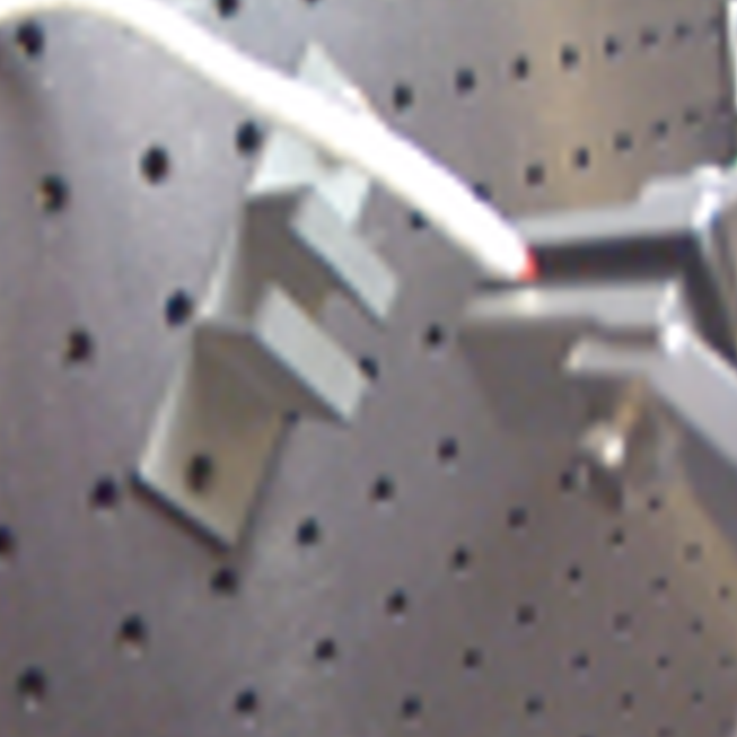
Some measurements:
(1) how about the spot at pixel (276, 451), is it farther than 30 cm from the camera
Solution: no
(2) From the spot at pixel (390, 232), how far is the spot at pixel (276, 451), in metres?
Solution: 0.054 m
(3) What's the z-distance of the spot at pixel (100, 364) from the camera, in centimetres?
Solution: 18.8 cm
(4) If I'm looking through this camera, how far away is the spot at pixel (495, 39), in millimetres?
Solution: 261 mm
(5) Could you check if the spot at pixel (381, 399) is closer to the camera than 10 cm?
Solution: no
